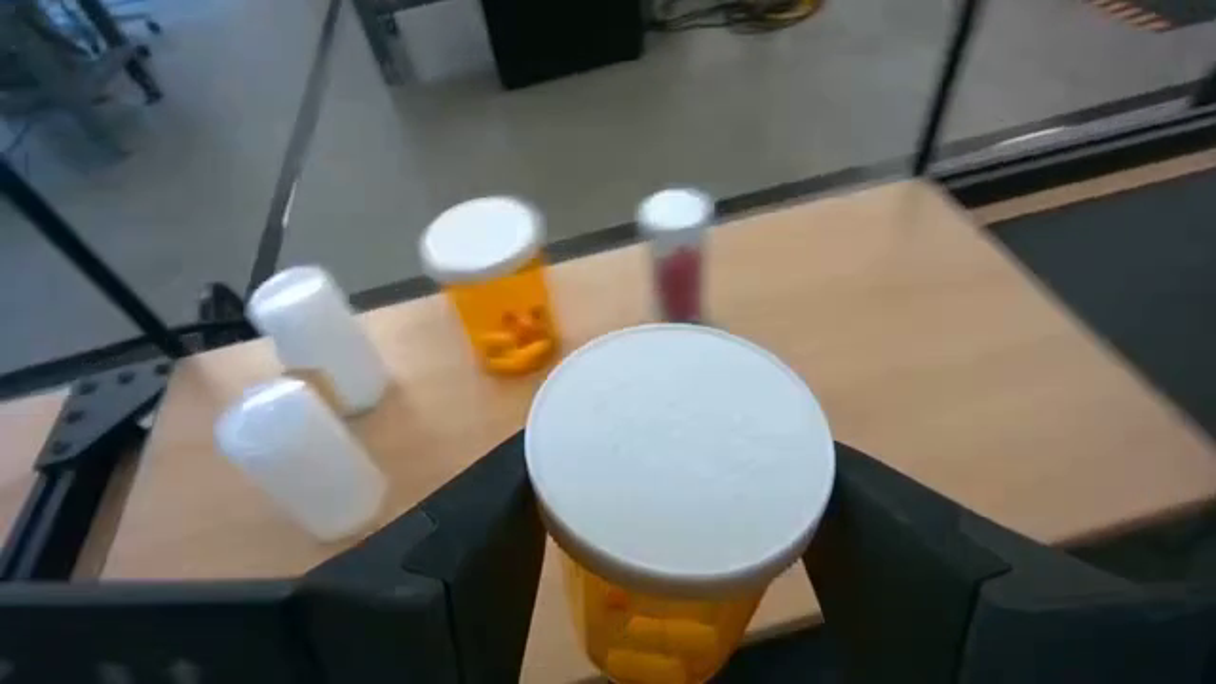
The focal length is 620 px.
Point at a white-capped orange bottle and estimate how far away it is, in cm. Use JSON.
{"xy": [675, 475], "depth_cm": 8.6}
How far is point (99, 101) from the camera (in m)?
2.648
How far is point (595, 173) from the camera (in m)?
1.950
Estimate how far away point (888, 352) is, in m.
0.257
